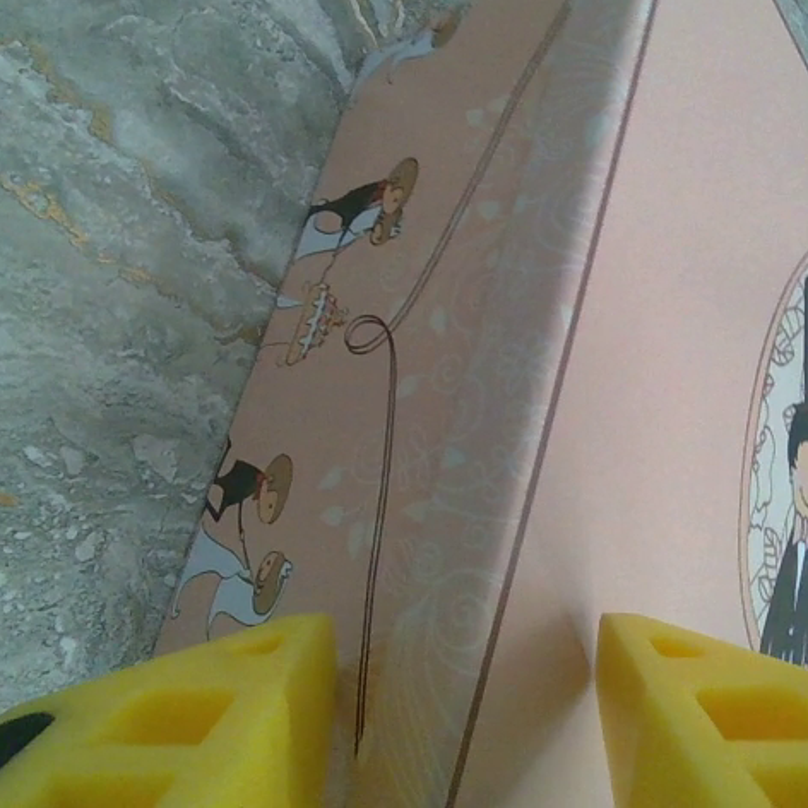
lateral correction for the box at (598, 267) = Right.
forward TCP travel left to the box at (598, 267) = 2.4 centimeters.
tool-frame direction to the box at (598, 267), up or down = Up.
